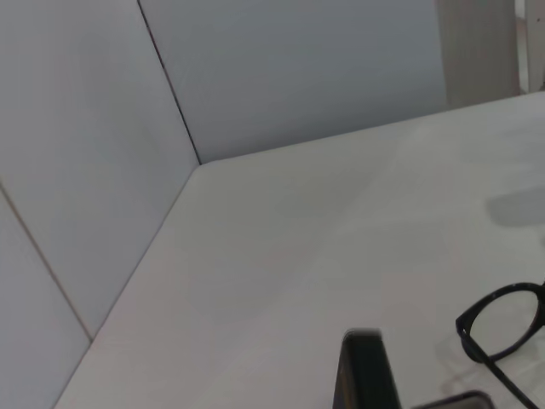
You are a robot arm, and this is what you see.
<question>How far does the spot at (x=240, y=280) lie from the point of view of this shot? (in cm)</question>
<answer>approximately 52.0cm</answer>
<question>How far are the spot at (x=518, y=271) and the spot at (x=317, y=227) from each other? (in cm)</question>
<answer>approximately 21.0cm</answer>
<question>Find the distance between the spot at (x=23, y=75) and the spot at (x=376, y=256). (in cm)</question>
<answer>approximately 36.1cm</answer>
<question>the depth at the spot at (x=518, y=271)? (in cm)</question>
<answer>approximately 42.0cm</answer>
<question>The spot at (x=187, y=314) — depth? (in cm)</question>
<answer>approximately 49.5cm</answer>
<question>How far away does the spot at (x=23, y=75) sit from the point where this was shot? (in cm)</question>
<answer>approximately 46.8cm</answer>
<question>What's the depth to the spot at (x=376, y=256)? (in cm)</question>
<answer>approximately 49.0cm</answer>
